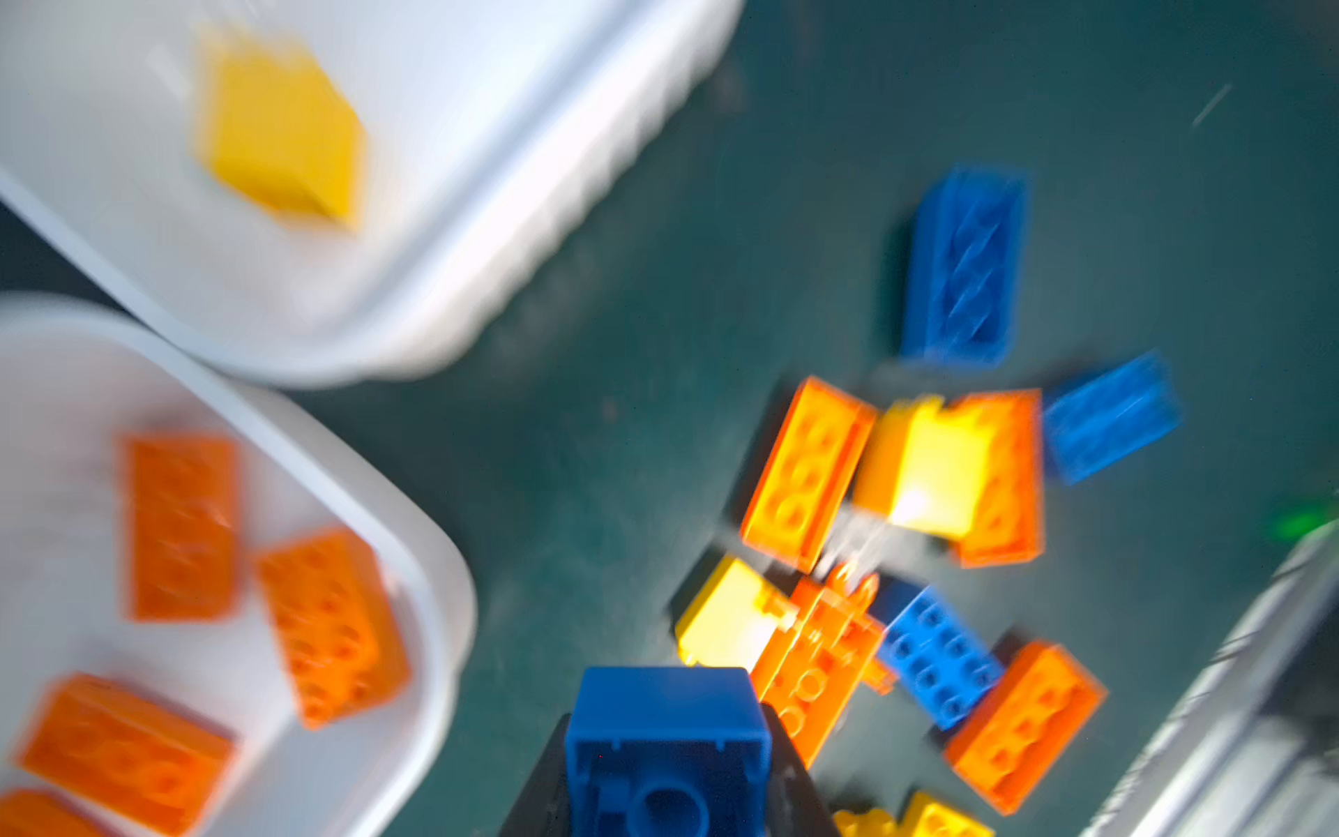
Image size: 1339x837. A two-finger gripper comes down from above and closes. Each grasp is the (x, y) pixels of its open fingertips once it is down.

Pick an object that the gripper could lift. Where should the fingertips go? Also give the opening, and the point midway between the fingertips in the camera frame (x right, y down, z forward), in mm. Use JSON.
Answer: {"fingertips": [[935, 385], [951, 171]], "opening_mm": 85, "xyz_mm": [121, -70, 200]}

